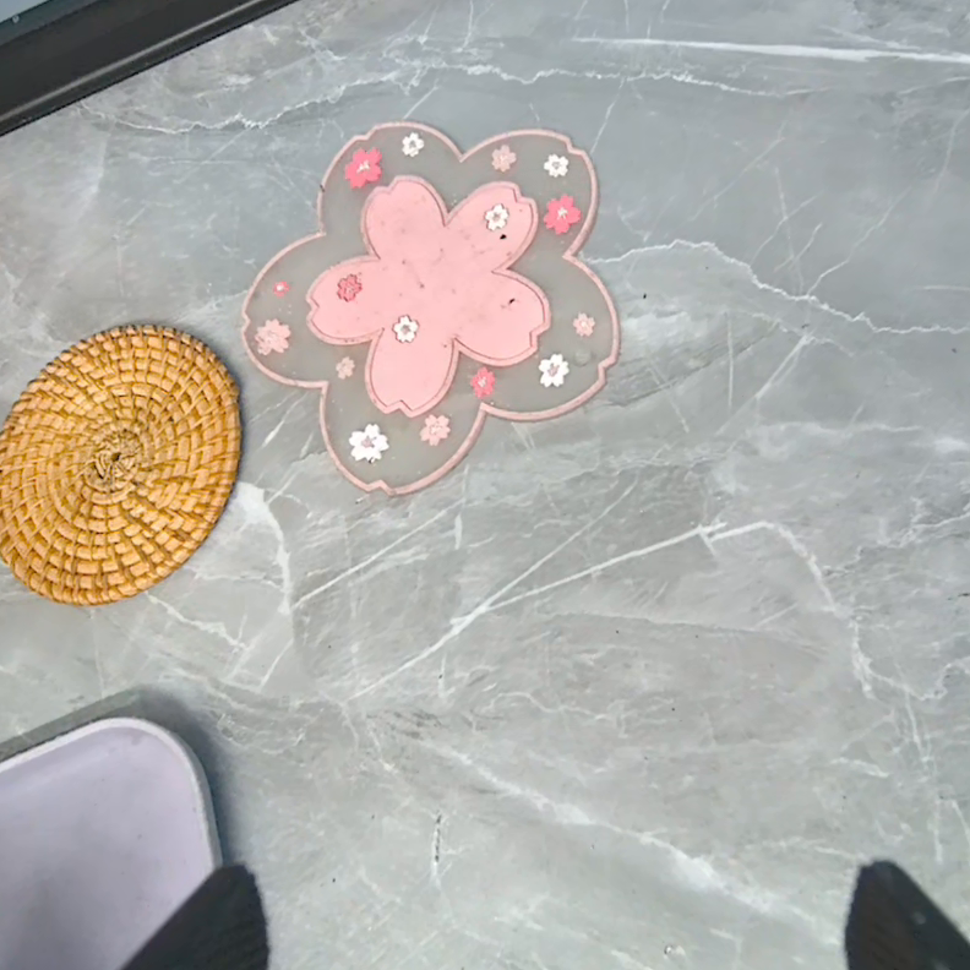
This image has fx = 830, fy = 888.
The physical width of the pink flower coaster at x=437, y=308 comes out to 14.4 cm.
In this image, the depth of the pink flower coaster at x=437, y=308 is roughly 32.7 cm.
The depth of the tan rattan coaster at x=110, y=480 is 32.3 cm.
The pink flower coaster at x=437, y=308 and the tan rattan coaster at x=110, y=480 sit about 14.2 cm from each other.
